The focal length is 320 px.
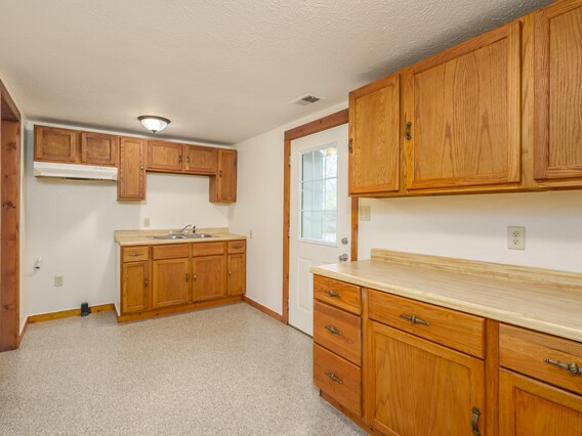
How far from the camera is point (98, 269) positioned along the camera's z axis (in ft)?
12.7

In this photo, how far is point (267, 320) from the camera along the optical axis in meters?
3.64

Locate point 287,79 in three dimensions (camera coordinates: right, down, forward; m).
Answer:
(-0.03, -1.04, 2.37)

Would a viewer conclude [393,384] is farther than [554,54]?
Yes

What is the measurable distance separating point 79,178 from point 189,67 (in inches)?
86.7

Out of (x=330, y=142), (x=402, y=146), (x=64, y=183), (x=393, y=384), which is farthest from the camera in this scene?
(x=64, y=183)

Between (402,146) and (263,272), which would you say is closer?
(402,146)

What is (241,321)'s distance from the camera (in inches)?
142

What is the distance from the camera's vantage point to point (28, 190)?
3455mm

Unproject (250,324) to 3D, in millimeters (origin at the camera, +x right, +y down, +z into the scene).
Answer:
(-451, 1185, 3506)

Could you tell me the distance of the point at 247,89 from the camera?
2.58 m

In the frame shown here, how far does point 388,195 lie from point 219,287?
2756 mm

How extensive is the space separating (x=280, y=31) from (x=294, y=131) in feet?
5.48

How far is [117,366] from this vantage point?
2.54m

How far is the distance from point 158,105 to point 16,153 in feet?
4.14

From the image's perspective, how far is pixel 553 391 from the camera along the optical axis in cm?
111

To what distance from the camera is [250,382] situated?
235 cm

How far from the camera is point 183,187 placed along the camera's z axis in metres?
4.46

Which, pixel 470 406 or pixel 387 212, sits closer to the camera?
pixel 470 406

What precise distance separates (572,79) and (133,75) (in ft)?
8.29

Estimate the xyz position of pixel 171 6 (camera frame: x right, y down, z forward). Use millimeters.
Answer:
(-581, -1028, 1531)

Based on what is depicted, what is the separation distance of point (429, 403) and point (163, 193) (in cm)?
387

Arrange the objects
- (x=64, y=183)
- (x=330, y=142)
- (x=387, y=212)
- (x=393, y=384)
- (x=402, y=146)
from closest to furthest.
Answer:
1. (x=393, y=384)
2. (x=402, y=146)
3. (x=387, y=212)
4. (x=330, y=142)
5. (x=64, y=183)
